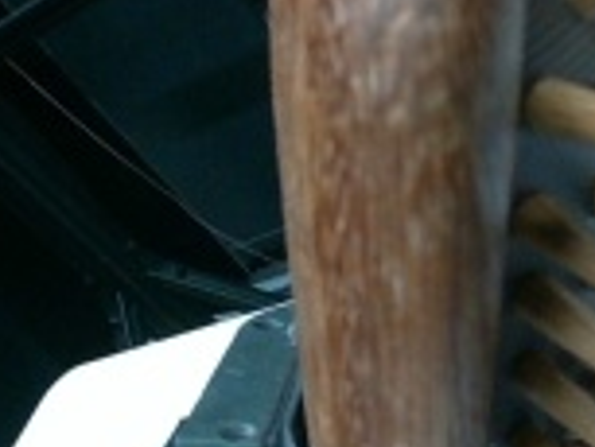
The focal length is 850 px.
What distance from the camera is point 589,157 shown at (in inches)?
2.82

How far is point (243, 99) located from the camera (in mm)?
1597

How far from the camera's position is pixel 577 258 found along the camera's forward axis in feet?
0.223

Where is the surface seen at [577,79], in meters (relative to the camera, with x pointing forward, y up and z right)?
(0.069, 0.012, 0.023)

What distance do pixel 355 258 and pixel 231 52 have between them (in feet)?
5.025

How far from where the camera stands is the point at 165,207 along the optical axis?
1.609 metres

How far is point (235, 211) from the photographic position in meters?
1.695

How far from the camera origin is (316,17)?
0.053 metres

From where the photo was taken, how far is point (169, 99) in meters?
1.583

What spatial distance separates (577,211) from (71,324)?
157.7 cm

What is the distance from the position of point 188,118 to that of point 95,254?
302 millimetres

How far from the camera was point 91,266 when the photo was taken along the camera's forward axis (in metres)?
1.520

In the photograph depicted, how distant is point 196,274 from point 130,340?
0.170m

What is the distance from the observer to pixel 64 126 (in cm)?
149.6

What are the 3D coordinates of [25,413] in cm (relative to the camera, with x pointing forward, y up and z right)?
(149.6, -32.9, -45.8)

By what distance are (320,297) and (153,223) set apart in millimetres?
1563

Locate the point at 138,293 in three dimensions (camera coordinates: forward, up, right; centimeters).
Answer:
(154.0, -12.7, -27.4)

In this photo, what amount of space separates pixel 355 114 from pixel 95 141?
1509mm
